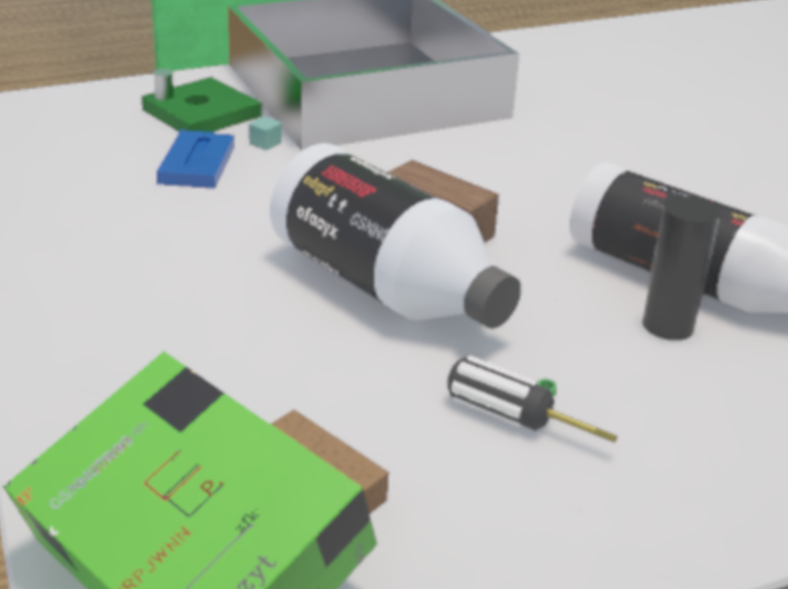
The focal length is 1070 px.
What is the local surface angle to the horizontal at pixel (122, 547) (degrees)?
16°.

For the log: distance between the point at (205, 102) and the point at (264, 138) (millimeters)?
85 mm.

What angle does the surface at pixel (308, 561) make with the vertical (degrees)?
1°.

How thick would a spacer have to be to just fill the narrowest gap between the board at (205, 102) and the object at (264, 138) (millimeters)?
30 mm.

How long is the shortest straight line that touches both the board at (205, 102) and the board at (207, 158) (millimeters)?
7 mm.

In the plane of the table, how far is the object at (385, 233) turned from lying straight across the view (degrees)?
46°.

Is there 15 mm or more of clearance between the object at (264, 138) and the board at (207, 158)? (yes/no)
No.

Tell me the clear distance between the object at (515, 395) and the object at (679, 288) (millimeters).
96 mm.

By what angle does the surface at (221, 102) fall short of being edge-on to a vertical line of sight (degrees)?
89°.

